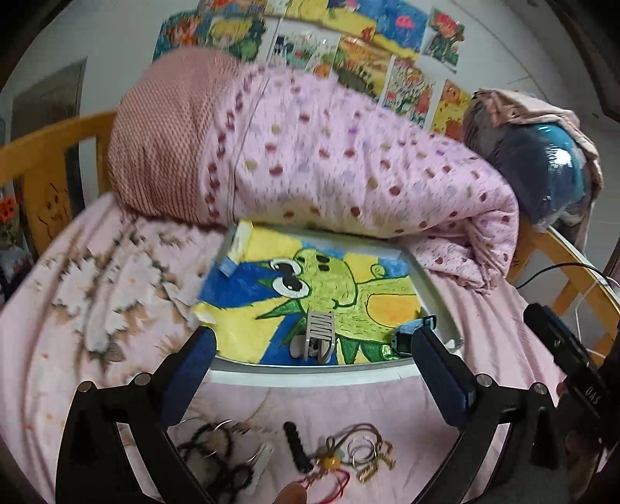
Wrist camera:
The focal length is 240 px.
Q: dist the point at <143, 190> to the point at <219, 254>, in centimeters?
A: Roughly 20.2 centimeters in a straight line.
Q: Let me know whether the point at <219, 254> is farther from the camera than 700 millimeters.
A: no
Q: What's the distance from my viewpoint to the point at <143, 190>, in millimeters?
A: About 328 millimeters.
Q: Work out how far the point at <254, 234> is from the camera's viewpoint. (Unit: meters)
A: Approximately 0.387 meters.
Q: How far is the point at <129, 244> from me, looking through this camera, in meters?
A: The point at <129, 244> sits about 0.313 meters away.
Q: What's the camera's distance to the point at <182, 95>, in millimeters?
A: The camera is 303 millimeters from the point at <182, 95>.
